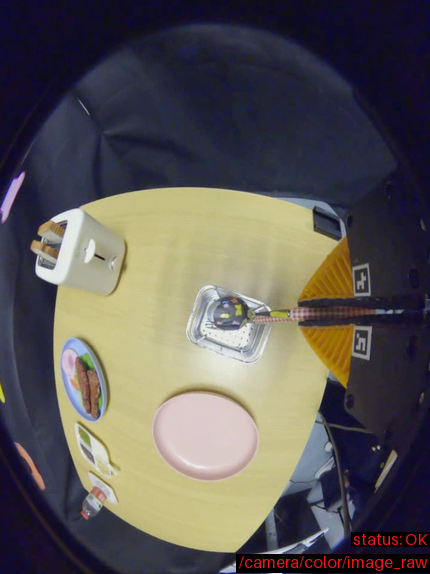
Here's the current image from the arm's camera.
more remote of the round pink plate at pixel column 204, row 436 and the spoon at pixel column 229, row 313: round pink plate
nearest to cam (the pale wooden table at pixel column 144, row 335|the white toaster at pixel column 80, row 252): white toaster
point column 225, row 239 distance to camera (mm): 350
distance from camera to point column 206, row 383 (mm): 306
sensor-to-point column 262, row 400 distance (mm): 290
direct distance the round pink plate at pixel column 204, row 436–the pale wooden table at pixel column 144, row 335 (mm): 232
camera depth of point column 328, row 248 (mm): 323
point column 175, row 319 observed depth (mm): 330
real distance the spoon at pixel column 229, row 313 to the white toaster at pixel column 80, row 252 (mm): 260
